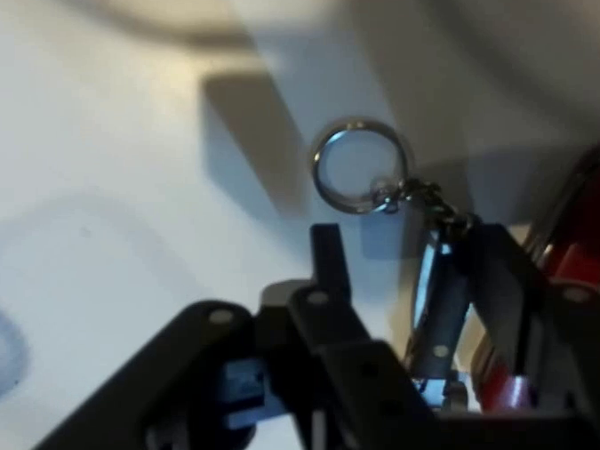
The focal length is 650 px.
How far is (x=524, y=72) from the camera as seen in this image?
0.166 meters

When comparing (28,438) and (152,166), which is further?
(28,438)

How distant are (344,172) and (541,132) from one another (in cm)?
5.3

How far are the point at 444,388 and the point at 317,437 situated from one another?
0.098 metres

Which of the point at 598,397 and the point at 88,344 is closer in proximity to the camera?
the point at 598,397

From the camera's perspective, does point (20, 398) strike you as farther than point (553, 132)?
Yes

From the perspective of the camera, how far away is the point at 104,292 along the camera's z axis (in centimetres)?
19.3

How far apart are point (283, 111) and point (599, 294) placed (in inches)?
3.38

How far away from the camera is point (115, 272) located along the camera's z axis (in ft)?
0.624

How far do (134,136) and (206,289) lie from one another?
51mm

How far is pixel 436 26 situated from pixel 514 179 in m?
0.048

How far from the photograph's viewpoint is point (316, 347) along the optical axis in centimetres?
10.8

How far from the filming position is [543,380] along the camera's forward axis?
4.92 inches

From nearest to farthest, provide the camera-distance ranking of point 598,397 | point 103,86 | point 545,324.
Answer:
point 598,397 → point 545,324 → point 103,86

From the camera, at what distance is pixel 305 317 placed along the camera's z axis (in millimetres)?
121

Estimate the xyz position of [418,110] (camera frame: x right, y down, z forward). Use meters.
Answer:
(0.031, -0.030, 0.169)

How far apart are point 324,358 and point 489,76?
3.87 inches

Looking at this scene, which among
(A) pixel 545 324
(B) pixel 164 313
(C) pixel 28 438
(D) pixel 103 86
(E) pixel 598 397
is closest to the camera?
(E) pixel 598 397

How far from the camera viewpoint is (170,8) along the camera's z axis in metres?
0.156

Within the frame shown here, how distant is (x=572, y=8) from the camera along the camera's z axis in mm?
159

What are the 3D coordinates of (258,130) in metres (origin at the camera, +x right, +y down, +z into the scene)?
(-0.011, -0.025, 0.171)

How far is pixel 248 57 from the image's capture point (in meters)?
0.162

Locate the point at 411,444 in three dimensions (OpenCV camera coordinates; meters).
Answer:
(0.014, 0.027, 0.081)
